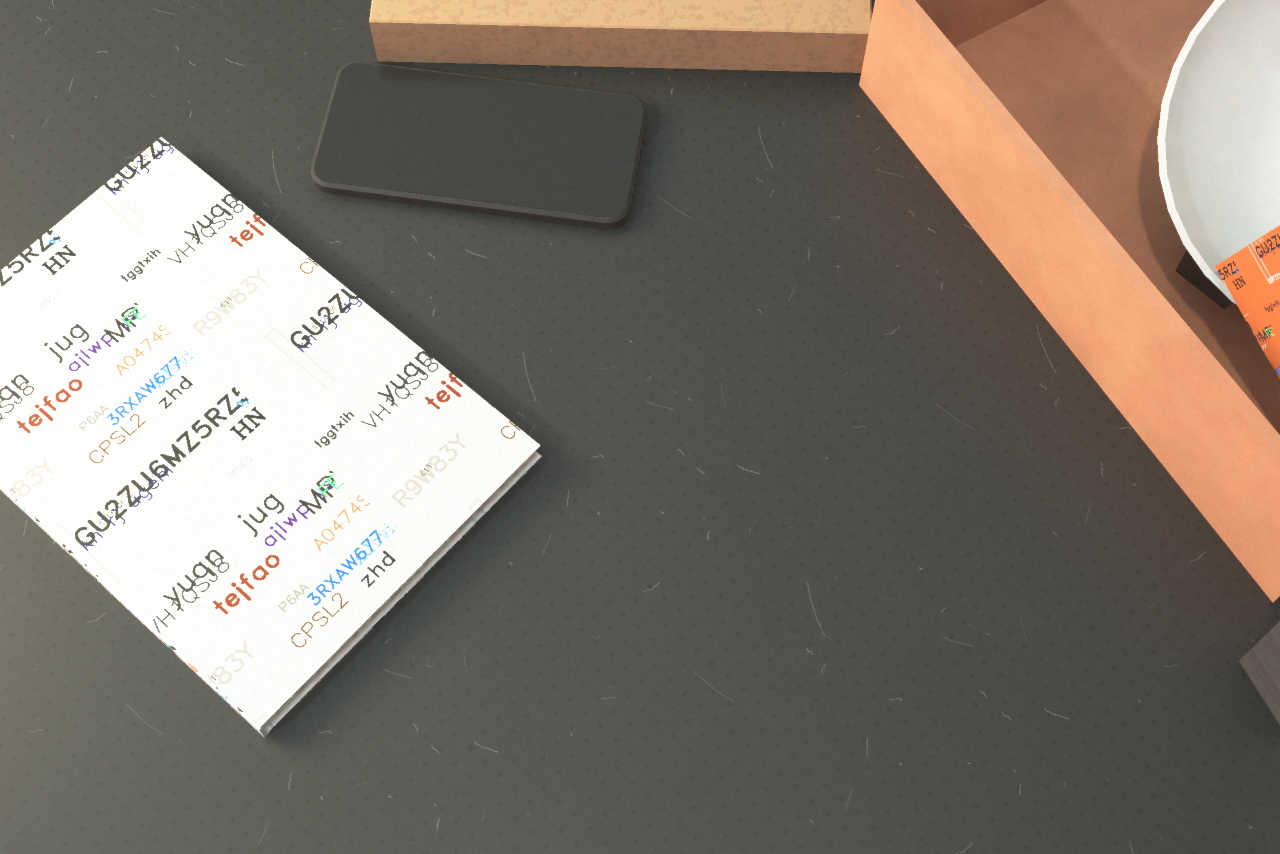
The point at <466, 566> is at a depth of 0.702 m.
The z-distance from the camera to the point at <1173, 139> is 0.711 m.
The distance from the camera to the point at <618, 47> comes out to 0.796 m.
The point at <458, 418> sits 0.718 m from the camera.
